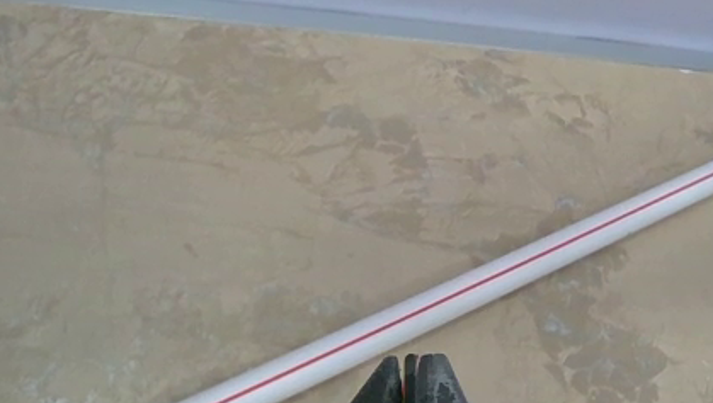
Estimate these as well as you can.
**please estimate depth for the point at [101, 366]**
45.6 centimetres.

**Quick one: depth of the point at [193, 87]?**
55.1 centimetres.

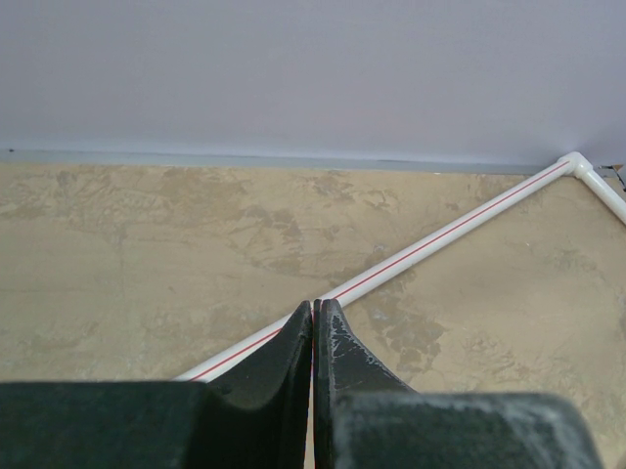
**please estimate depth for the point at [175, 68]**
50.3 centimetres.

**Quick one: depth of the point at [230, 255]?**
54.0 centimetres.

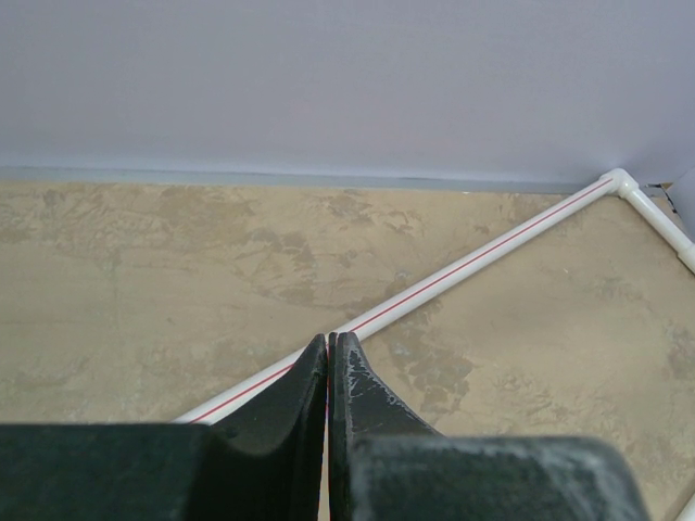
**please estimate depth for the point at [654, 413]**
57.4 centimetres.

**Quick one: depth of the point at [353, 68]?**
52.2 centimetres.

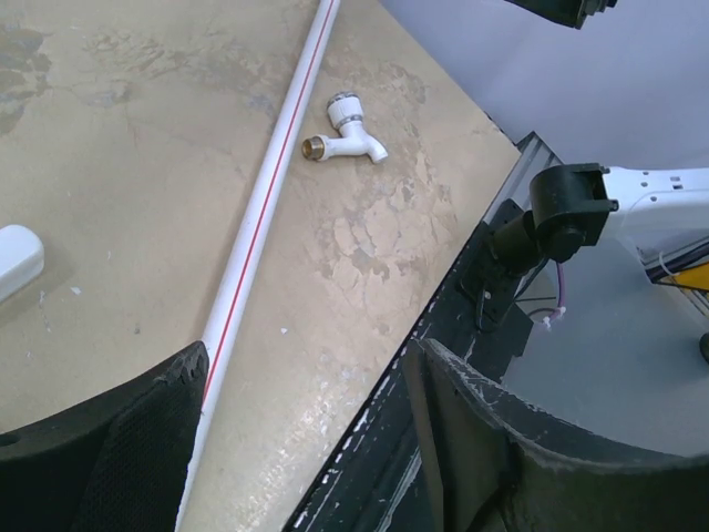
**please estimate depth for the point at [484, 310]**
54.3 centimetres.

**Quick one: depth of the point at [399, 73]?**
67.5 centimetres.

